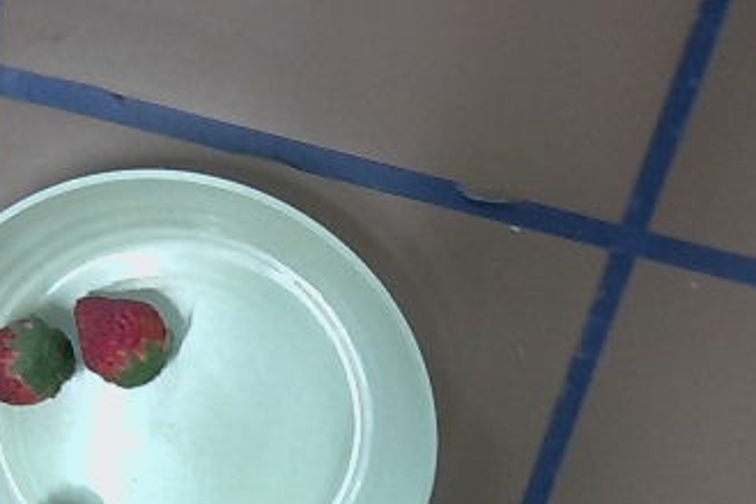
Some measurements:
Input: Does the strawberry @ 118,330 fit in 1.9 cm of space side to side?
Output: no
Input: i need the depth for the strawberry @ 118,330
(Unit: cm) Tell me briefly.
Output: Relative to the camera, the strawberry @ 118,330 sits at a depth of 37.6 cm.
